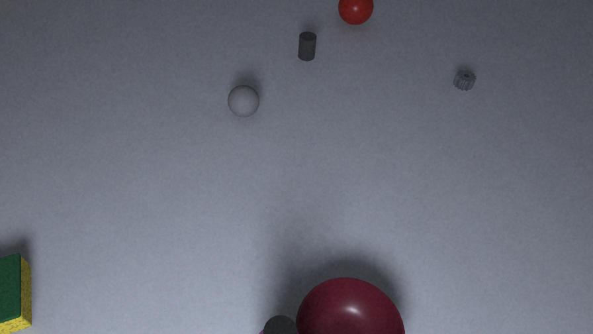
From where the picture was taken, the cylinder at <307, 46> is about 0.869 m away.
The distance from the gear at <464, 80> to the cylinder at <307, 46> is 0.321 m.
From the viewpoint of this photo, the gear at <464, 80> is 0.848 m away.
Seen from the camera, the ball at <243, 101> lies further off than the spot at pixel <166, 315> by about 0.198 m.
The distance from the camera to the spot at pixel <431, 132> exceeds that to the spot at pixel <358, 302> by 0.237 m.
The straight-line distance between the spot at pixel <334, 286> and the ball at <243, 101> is 0.358 m.
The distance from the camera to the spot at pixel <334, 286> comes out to 0.533 m.
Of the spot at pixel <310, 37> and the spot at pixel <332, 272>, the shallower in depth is the spot at pixel <332, 272>.
